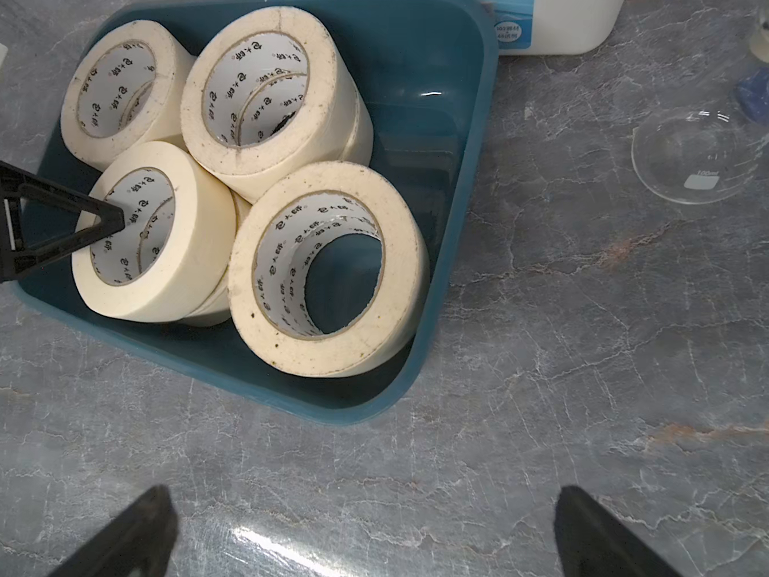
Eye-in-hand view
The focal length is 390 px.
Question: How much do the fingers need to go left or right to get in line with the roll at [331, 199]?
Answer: That's 1.8 cm left.

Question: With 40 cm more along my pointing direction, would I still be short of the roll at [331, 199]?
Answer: no

